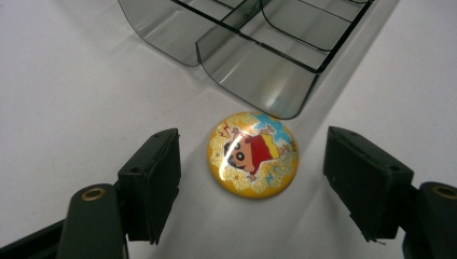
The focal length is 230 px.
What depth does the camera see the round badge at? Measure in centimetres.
11.1

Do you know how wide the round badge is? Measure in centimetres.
4.2

